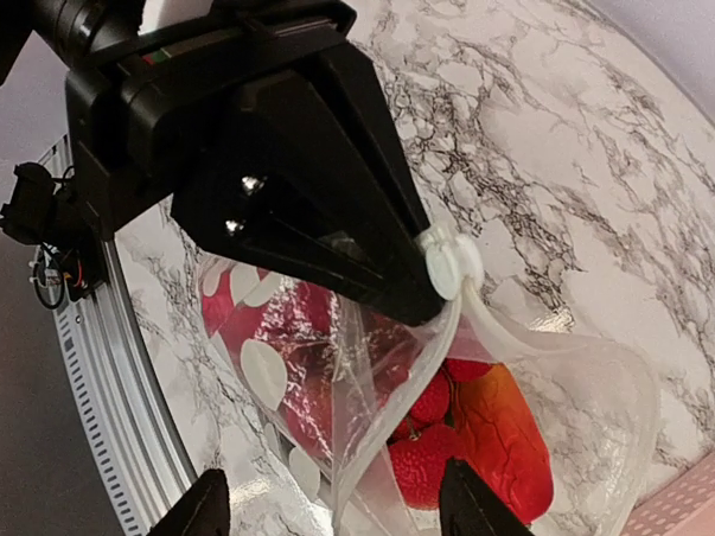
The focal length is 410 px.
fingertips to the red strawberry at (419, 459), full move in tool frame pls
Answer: The gripper should go 4.4 cm right, 6.8 cm down and 6.3 cm forward.
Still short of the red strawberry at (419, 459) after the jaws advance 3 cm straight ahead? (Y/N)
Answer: Y
